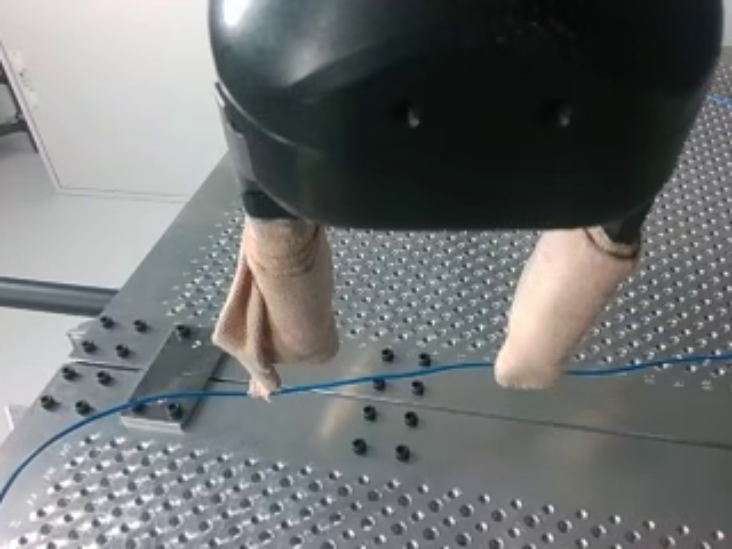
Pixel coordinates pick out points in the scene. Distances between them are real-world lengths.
What's the length of the vector from point (88, 422) to point (74, 168)?
Answer: 1644 millimeters.
What's the length of the vector from point (56, 174) to point (577, 415)?
Answer: 1884 millimeters.
What's the length of the vector from point (74, 227) to point (698, 225)?
Answer: 1678 millimeters.
